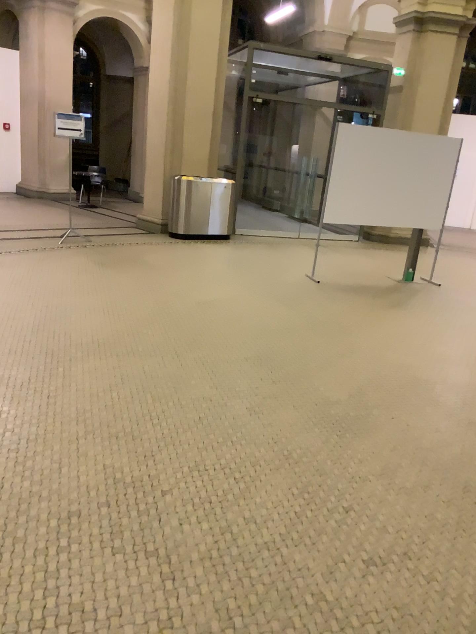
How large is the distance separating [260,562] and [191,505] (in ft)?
1.37

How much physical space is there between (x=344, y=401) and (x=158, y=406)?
122 centimetres

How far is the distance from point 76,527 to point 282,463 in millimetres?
1053

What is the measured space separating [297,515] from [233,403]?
1.04m

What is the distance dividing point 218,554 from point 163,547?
0.21 m

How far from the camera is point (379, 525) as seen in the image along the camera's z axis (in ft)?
7.42

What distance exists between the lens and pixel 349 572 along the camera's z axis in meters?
1.98

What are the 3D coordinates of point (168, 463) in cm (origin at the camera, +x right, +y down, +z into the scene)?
(-33, 75, 255)

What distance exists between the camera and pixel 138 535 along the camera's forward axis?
6.73ft

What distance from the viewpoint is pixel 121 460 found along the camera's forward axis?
99.1 inches

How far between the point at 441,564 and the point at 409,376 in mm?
2007

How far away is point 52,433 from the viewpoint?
268 cm

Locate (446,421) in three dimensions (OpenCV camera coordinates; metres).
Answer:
(1.32, 0.70, 3.29)

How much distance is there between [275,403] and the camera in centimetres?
329

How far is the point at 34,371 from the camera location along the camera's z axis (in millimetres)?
3338

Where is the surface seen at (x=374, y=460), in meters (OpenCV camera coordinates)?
(0.73, 0.80, 2.76)

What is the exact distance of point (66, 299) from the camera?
4.80 metres

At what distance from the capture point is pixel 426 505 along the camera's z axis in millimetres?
2428
